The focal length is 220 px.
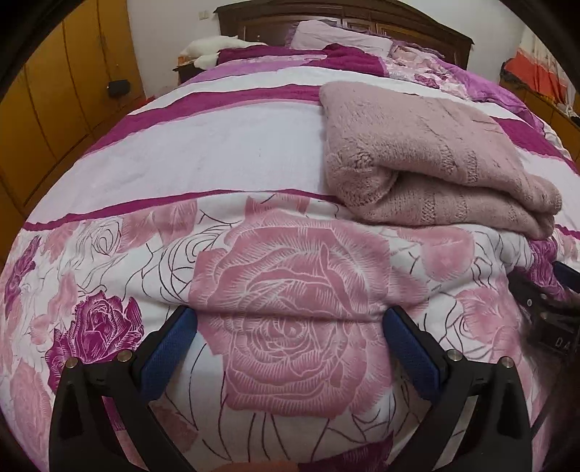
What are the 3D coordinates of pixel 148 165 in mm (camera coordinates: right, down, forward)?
(-142, -79, 181)

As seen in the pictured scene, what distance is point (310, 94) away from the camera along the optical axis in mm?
304

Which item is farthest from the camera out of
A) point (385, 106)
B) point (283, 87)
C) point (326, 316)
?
point (283, 87)

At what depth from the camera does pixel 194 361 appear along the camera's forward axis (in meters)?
0.082

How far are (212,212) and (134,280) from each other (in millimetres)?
62

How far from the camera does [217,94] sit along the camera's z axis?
0.363m

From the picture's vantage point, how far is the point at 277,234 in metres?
0.117

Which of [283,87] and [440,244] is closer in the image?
[440,244]

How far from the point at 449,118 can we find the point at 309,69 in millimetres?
471

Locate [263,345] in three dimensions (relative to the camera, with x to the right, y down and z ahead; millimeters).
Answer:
(-11, 43, 87)

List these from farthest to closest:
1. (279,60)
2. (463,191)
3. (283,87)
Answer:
(279,60) → (283,87) → (463,191)

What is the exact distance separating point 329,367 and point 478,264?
0.103m

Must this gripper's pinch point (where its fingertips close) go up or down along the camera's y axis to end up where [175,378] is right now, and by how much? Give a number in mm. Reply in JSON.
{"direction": "down", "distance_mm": 25}

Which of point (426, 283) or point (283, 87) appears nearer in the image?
point (426, 283)

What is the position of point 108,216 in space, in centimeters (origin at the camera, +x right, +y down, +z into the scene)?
(-15.0, -2.3, 13.8)

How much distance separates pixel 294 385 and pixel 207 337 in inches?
1.74

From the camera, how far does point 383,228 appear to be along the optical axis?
0.120 metres

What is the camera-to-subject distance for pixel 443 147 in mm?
99

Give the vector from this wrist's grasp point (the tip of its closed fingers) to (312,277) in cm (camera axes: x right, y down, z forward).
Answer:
(1.0, -1.9, -3.0)

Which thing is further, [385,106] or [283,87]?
[283,87]

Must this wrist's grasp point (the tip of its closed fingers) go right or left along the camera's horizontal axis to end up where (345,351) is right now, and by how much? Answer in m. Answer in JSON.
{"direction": "right", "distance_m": 0.024}

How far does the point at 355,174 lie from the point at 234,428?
13.0cm

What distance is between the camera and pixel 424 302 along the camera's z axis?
0.093 meters

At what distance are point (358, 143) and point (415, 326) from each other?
0.091 m

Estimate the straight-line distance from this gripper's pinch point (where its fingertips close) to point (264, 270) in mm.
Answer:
37

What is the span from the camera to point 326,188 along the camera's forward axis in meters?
0.141

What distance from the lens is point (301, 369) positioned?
8.1 centimetres
